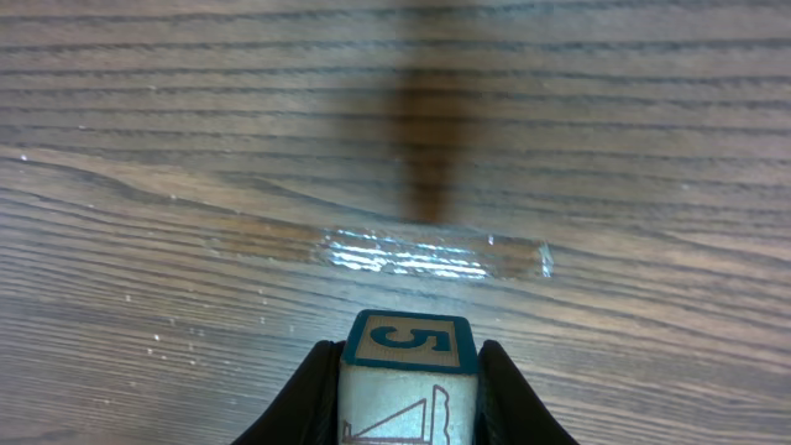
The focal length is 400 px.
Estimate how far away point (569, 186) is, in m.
0.132
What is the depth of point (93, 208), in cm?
15.2
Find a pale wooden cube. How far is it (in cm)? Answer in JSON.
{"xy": [408, 382], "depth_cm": 7.8}
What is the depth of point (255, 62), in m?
0.122
